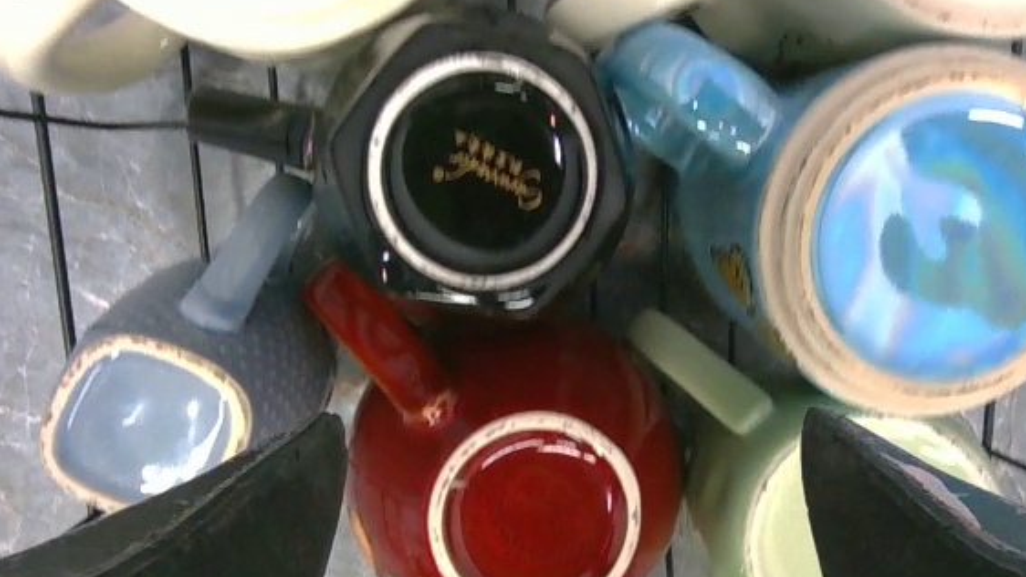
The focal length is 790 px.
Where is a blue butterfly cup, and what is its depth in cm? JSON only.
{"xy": [893, 192], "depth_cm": 17.0}
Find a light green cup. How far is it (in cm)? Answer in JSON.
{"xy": [747, 517], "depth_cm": 20.7}
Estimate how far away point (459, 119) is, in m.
0.160
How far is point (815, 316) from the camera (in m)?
0.175
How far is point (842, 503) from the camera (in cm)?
12.6
